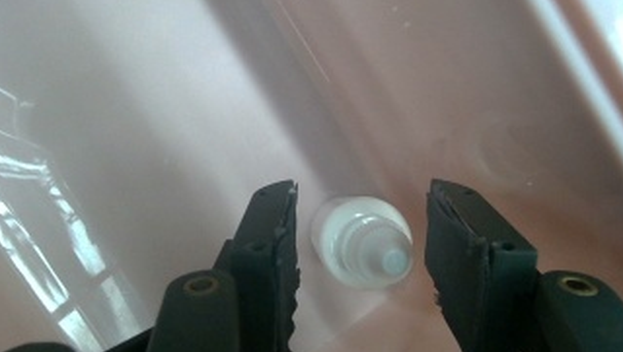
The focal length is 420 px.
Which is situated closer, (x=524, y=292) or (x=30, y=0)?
(x=524, y=292)

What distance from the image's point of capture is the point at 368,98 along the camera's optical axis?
189 millimetres

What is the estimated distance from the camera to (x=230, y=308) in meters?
0.064

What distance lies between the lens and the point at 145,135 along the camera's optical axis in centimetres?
17.8

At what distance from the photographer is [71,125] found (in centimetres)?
17.5

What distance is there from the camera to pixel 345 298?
184 millimetres

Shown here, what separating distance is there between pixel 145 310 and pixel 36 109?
9.2 cm

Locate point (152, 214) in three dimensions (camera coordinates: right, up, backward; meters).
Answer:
(-0.066, -0.016, -0.177)

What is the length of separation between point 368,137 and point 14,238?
0.493 feet

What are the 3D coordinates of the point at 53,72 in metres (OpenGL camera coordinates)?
(-0.104, 0.042, -0.176)

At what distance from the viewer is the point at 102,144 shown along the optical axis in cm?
17.6

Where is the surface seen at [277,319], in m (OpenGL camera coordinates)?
(-0.006, -0.026, -0.076)

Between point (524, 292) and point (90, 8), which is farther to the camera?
point (90, 8)

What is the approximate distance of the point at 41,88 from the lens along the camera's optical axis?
17.5cm

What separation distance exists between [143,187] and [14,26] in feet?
0.268

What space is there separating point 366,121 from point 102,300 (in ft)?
0.439

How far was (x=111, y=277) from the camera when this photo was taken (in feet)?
0.572

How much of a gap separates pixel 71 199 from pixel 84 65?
5.5 centimetres

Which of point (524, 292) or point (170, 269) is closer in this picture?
point (524, 292)

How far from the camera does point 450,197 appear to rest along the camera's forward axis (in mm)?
93

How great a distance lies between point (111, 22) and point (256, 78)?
6.3 cm
